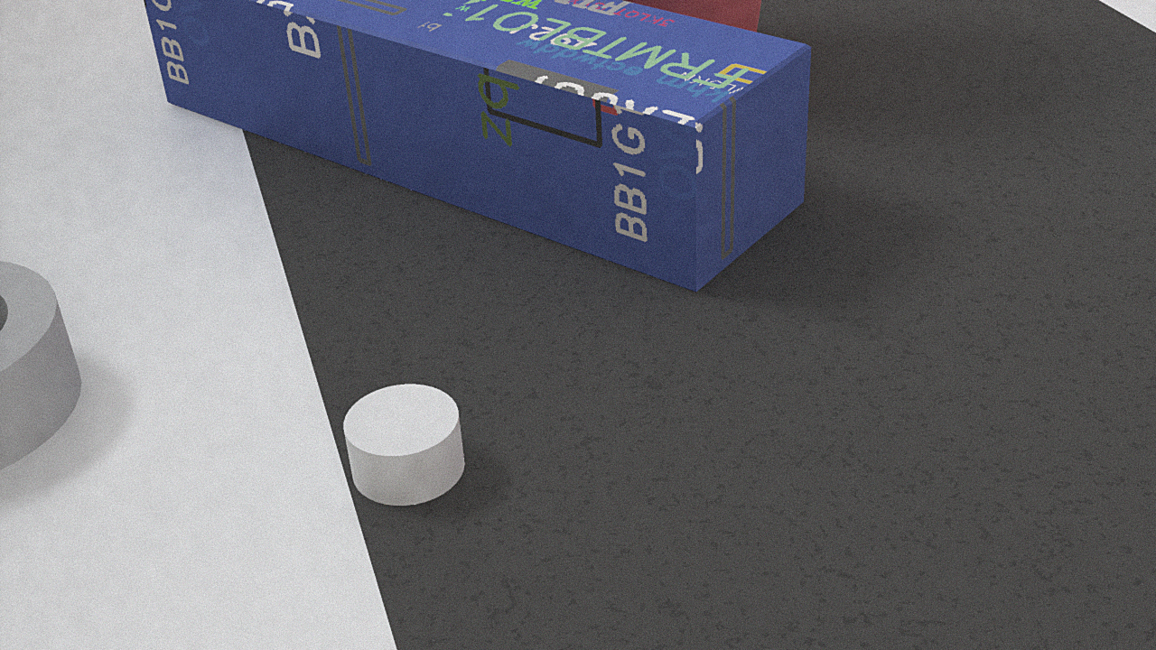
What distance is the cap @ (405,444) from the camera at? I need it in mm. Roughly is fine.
239 millimeters

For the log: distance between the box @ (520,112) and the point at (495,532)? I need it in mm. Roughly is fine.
101 millimeters

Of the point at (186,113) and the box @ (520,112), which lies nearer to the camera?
the box @ (520,112)

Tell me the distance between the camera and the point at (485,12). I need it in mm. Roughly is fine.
321 millimeters

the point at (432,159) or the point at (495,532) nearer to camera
the point at (495,532)

